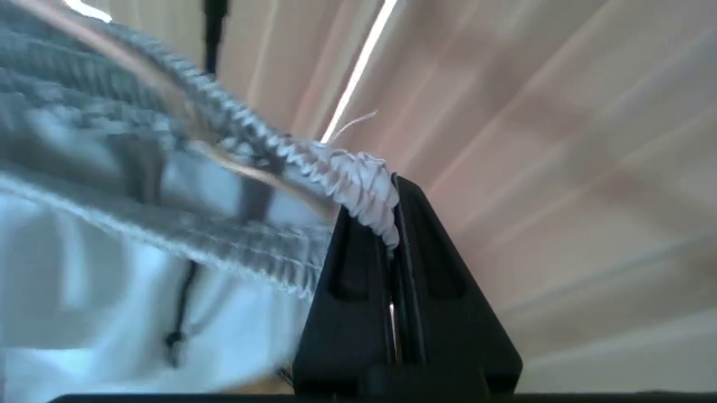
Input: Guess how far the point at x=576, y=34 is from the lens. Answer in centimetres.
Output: Close to 49.7 centimetres.
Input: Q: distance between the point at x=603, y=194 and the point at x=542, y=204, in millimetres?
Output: Just about 105 millimetres.
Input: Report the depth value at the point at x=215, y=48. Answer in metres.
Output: Close to 0.533 metres.
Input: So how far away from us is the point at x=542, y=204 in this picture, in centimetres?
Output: Close to 71.4 centimetres.
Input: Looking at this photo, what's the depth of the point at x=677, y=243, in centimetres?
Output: Depth: 63.7 centimetres.
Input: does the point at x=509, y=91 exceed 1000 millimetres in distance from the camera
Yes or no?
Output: no
